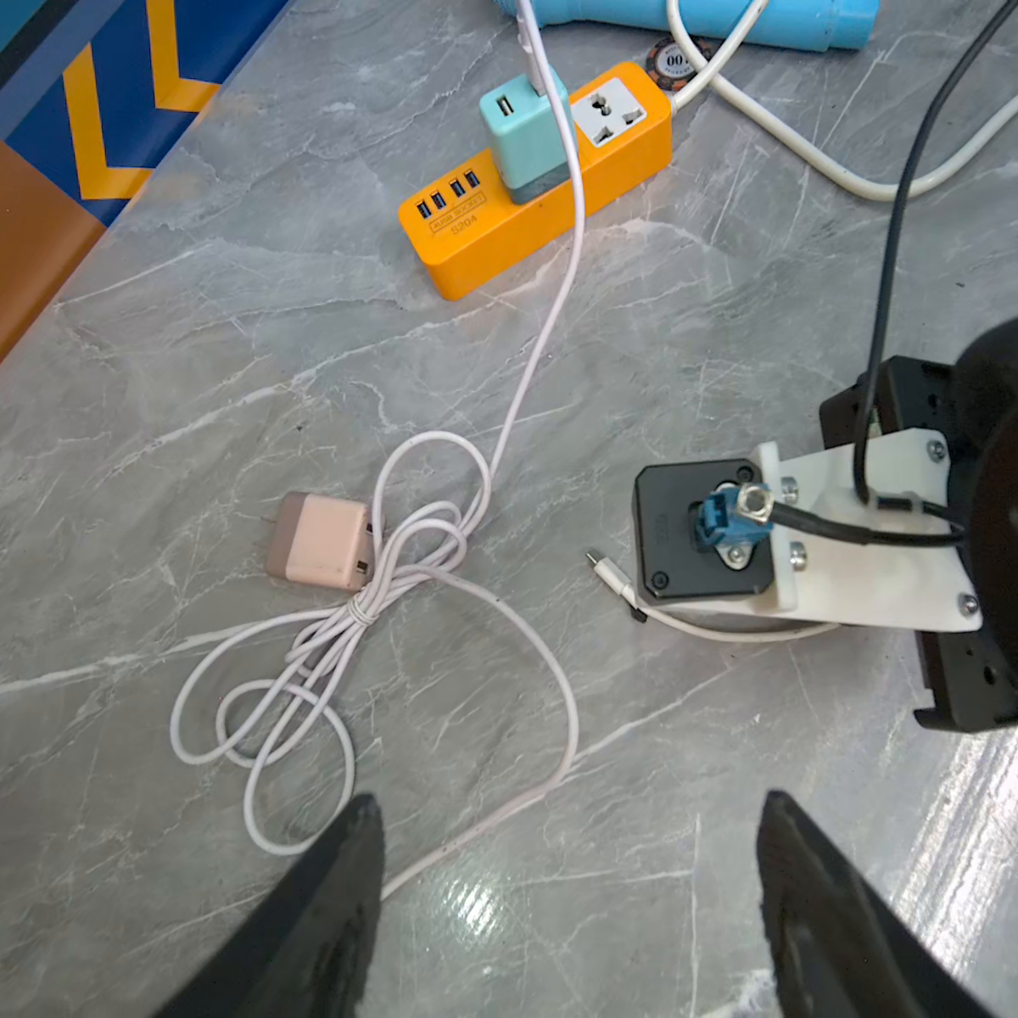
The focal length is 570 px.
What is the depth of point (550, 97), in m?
0.248
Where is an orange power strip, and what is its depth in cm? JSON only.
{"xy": [463, 220], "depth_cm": 31.2}
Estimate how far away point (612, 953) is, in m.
0.235
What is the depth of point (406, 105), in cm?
38.5
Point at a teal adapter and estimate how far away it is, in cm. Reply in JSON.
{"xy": [525, 142], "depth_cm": 27.6}
